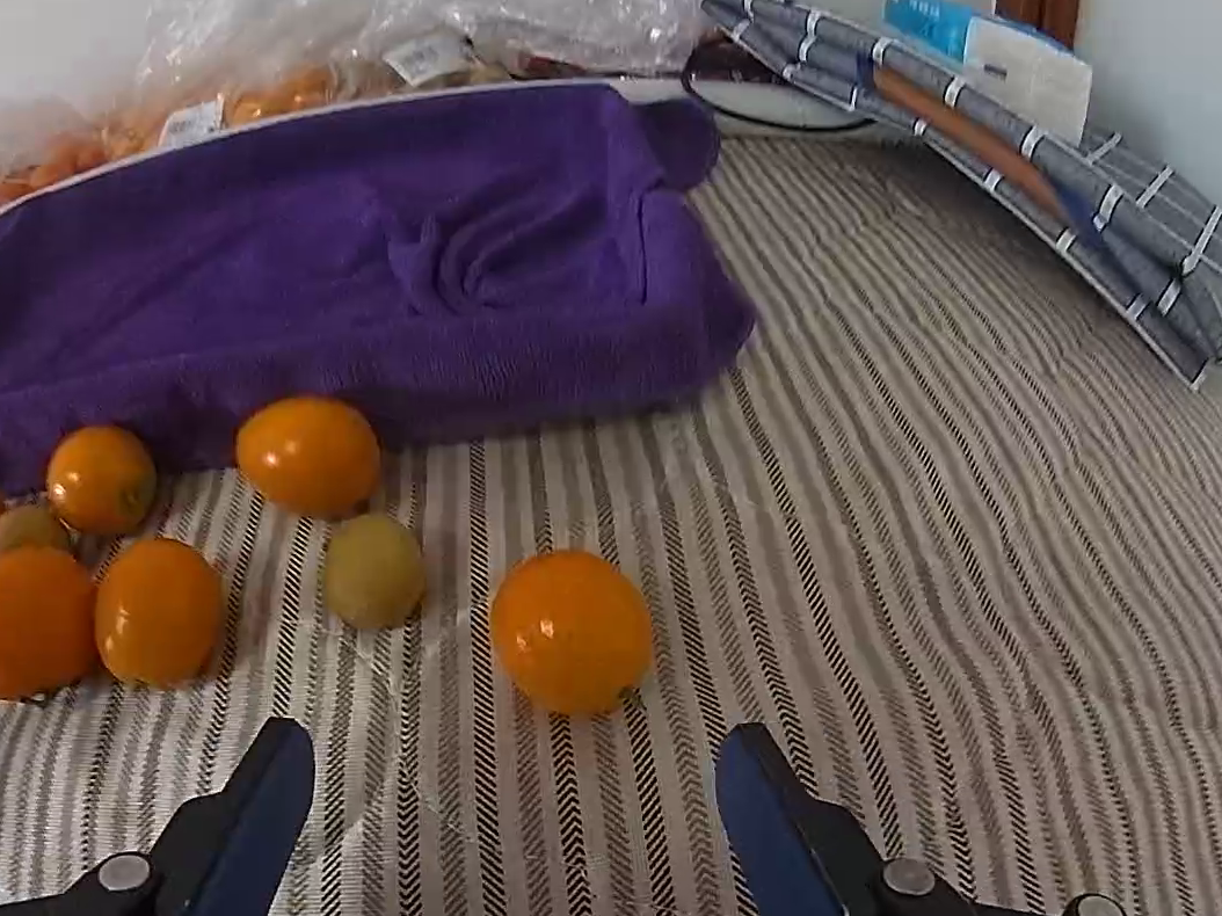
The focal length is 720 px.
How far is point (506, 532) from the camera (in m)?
0.178
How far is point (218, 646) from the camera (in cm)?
16.7
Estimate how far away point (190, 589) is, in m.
0.154
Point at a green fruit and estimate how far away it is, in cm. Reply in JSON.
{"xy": [372, 572], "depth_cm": 15.5}
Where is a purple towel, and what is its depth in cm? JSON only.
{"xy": [326, 270], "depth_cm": 25.4}
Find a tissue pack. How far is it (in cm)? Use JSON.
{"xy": [1028, 72], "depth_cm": 24.4}
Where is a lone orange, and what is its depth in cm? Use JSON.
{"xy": [572, 632], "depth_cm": 13.4}
